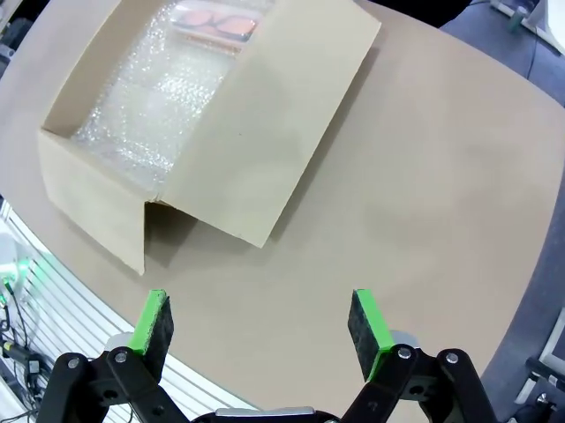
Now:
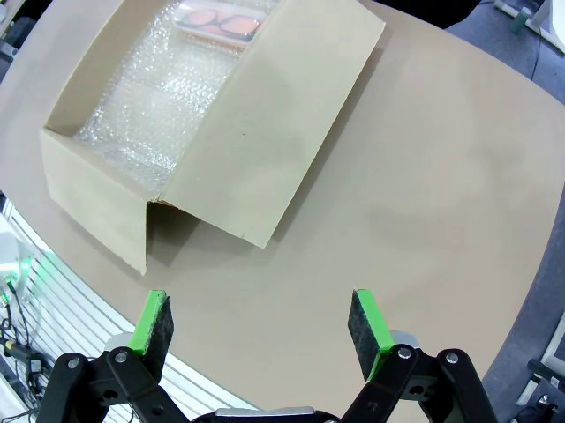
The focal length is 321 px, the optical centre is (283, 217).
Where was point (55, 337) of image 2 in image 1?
[53, 339]
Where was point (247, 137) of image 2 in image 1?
[244, 137]
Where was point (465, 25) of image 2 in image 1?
[461, 25]
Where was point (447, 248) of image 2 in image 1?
[443, 246]
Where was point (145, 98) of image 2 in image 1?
[142, 98]
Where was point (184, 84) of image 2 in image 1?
[180, 84]
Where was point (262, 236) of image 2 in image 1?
[260, 236]
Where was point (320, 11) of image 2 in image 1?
[317, 12]
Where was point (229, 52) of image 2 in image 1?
[226, 52]
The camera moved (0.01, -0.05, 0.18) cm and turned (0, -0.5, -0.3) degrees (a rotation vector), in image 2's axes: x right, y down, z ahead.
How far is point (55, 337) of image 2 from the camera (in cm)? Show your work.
Same point in image 1: (53, 339)
Lens distortion: too large to triangulate
Estimated depth ≈ 60.6 cm
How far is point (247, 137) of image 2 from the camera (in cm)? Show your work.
Same point in image 1: (244, 137)
Lens distortion: small
With the camera's turn undone = (244, 137) rotated by (0, 0.5, 0.3) degrees = (247, 137)
Disparity in x = 247 − 247 = 0 px, too small to triangulate
Estimated depth ≈ 33.0 cm
